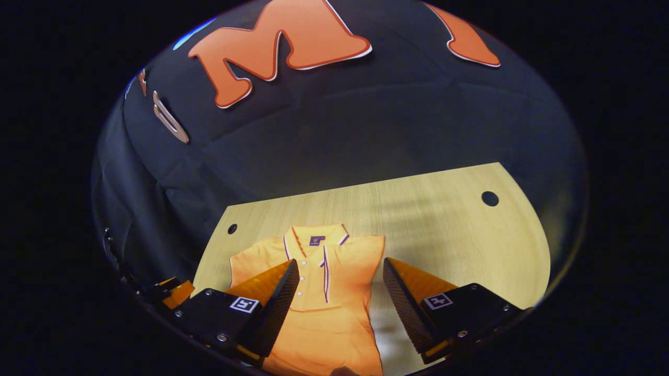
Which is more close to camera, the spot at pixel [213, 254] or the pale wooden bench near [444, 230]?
The pale wooden bench near [444, 230] is closest.
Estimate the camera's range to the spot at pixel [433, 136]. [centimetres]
About 33 cm from the camera.
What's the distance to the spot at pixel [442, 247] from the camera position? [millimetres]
I'd estimate 282 mm.
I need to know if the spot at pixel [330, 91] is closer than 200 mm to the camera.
No
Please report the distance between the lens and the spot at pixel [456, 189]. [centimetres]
38 cm.
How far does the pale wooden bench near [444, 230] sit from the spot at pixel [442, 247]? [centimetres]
The distance is about 5 cm.
